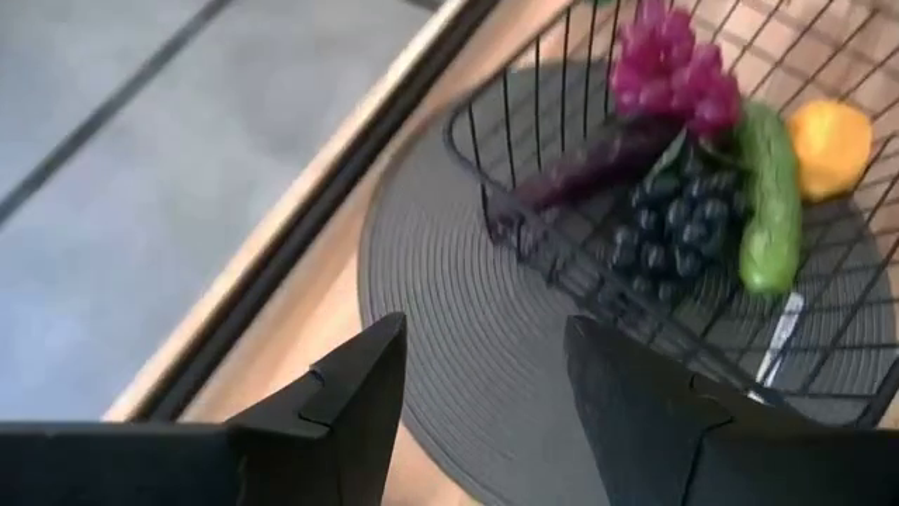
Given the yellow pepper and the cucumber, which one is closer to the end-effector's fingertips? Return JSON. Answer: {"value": "cucumber"}
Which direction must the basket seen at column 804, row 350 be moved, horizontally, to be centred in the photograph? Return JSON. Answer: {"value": "left"}
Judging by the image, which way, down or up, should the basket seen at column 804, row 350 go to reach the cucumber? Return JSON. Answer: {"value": "up"}
